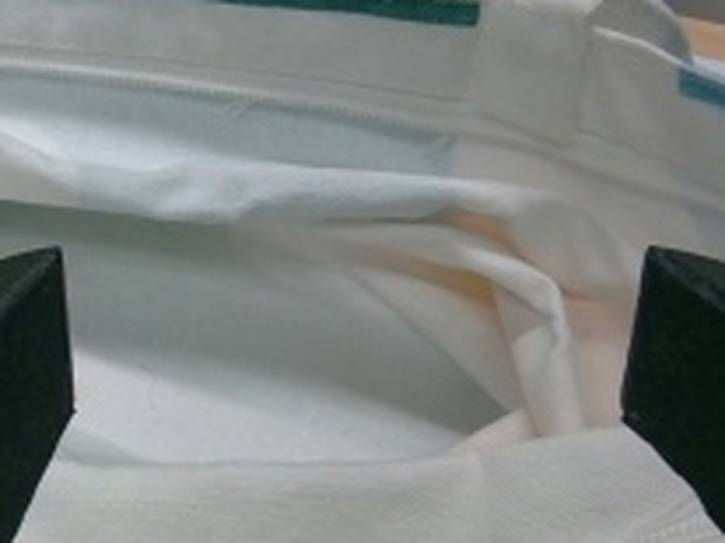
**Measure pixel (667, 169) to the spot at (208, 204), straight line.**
I'd say 10.8 cm.

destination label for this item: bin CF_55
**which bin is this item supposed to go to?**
bin CF_55

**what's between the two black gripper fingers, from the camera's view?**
folds of whitish fabric

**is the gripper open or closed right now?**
it's open, with a wide gap between the two fingers.

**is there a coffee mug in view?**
no, there's no coffee mug in view.

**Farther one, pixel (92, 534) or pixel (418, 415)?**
I'd go with pixel (418, 415).

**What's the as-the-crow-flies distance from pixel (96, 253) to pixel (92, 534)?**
They're about 11.0 cm apart.

